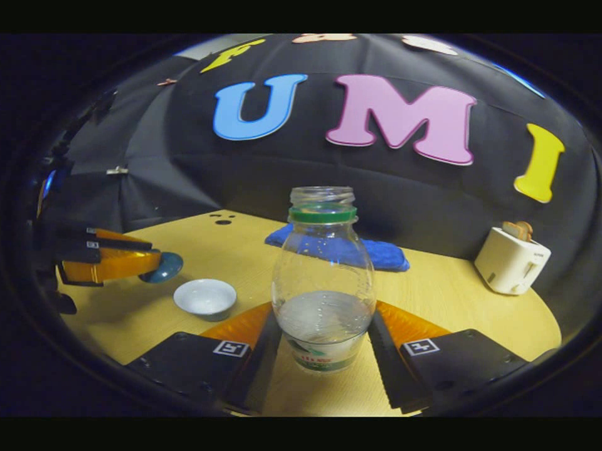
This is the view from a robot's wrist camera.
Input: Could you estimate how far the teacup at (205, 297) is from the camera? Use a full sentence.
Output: Looking through the camera, the teacup at (205, 297) is about 227 millimetres away.
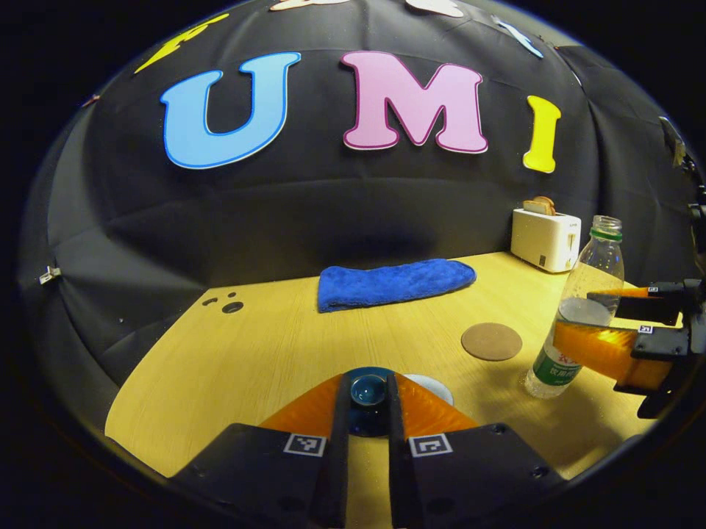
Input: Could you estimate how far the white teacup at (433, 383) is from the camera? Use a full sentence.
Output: Looking through the camera, the white teacup at (433, 383) is about 189 millimetres away.
